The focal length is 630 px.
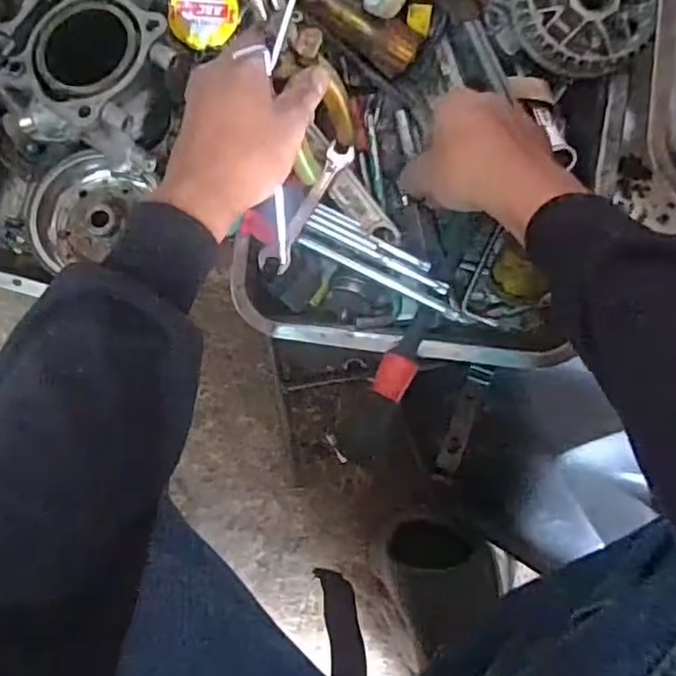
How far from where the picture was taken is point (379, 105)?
1.633 feet

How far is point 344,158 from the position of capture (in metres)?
0.450

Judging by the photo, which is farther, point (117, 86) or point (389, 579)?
point (389, 579)

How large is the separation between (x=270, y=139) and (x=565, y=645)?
33.0 cm

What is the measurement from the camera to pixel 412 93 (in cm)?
49.5

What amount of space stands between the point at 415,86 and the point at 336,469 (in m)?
0.345

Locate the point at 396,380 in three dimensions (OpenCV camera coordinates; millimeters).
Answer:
(36, 28, 448)

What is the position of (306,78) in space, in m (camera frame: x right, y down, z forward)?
(-0.023, -0.156, 0.376)

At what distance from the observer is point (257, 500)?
2.017 feet

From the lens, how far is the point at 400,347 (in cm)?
46.2

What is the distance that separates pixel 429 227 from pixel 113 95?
24.3cm

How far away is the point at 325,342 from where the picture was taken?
0.466 m

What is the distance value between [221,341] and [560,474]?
0.318 metres

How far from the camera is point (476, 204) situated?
39.4 centimetres

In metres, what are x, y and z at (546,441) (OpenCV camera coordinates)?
(0.169, 0.086, 0.564)

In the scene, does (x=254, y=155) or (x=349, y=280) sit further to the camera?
(x=349, y=280)

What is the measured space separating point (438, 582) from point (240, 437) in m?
0.221

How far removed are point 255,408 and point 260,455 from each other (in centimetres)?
4.8

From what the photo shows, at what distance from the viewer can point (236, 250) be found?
46.4 centimetres

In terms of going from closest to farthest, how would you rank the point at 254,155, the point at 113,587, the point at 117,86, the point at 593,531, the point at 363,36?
1. the point at 113,587
2. the point at 254,155
3. the point at 117,86
4. the point at 363,36
5. the point at 593,531

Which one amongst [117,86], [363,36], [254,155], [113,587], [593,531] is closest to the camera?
[113,587]

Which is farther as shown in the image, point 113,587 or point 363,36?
point 363,36

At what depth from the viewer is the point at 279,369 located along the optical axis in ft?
1.979
